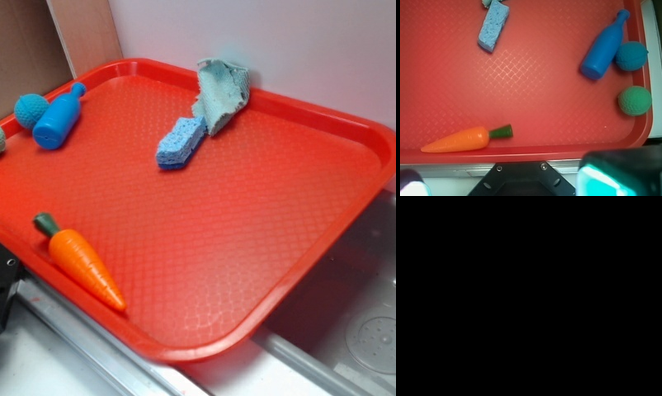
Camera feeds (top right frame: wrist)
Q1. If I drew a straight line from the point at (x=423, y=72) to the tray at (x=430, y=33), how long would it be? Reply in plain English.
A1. The actual distance between the point at (x=423, y=72) and the tray at (x=430, y=33) is close to 5.8 centimeters.

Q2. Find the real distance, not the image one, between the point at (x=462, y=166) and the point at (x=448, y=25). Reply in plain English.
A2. A straight line from the point at (x=462, y=166) to the point at (x=448, y=25) would be 20.7 centimeters long.

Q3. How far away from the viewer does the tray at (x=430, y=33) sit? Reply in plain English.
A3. From the viewpoint of this photo, the tray at (x=430, y=33) is 28.5 centimeters away.

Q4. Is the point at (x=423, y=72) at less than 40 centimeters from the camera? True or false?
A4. True.

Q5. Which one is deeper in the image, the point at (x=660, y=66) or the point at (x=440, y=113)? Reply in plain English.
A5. Looking at the point at (x=440, y=113) and the point at (x=660, y=66), the one further back is the point at (x=660, y=66).

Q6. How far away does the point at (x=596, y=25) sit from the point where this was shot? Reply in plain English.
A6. Looking through the camera, the point at (x=596, y=25) is about 32.4 centimeters away.

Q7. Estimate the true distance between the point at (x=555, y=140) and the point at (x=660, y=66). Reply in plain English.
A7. The actual distance between the point at (x=555, y=140) and the point at (x=660, y=66) is close to 20.6 centimeters.

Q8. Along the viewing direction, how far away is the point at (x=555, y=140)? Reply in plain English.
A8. The point at (x=555, y=140) lies at roughly 29.2 centimeters from the camera.

